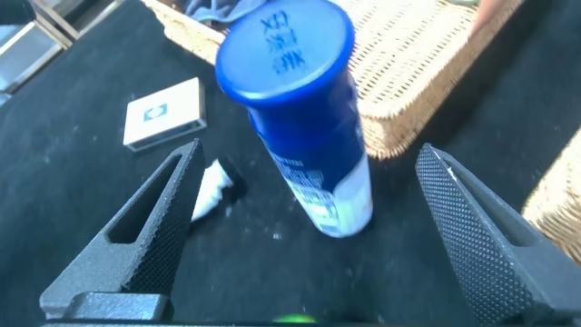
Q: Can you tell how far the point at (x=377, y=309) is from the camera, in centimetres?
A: 20.2 cm
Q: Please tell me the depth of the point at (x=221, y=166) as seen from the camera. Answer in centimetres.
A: 26.7 cm
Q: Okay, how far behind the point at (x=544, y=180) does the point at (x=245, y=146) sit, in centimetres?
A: 9.9 cm
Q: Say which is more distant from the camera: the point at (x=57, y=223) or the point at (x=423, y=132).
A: the point at (x=57, y=223)
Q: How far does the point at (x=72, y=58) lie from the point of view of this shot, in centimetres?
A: 48.7 cm
